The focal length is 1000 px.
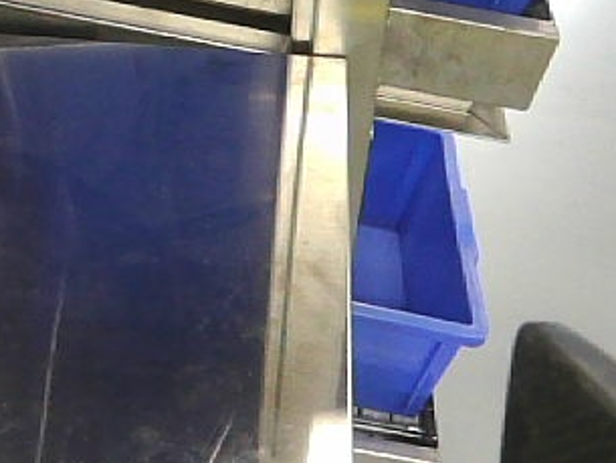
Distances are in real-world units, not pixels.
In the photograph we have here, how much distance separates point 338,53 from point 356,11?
34 mm

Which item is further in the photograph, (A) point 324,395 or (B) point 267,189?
(B) point 267,189

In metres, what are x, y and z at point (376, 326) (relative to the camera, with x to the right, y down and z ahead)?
(0.072, 0.099, 1.076)

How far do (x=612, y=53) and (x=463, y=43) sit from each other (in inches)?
55.97

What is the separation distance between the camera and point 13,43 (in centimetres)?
66.9

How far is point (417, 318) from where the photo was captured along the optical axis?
1.090 metres

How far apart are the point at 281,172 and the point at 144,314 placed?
136 mm

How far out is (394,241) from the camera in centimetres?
140.3

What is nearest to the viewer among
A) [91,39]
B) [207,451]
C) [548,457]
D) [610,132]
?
[548,457]

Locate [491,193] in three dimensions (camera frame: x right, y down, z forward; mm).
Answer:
(313, -67, 1747)

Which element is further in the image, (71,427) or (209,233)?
(209,233)

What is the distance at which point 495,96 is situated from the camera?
77.2 cm

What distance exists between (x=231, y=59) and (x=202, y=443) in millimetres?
306

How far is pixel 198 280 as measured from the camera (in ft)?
1.726

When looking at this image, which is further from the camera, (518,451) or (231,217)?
(231,217)

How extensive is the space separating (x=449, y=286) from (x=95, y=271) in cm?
73.3

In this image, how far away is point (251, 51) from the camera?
68.4 centimetres

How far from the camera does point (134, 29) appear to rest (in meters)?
0.692

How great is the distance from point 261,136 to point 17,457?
0.849 ft

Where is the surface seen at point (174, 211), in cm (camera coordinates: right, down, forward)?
(-7.5, -1.1, 56.3)

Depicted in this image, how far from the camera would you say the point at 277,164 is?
23.66 inches

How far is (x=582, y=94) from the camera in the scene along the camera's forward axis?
6.426ft

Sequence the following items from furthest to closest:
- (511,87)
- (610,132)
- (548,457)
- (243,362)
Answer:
(610,132), (511,87), (243,362), (548,457)
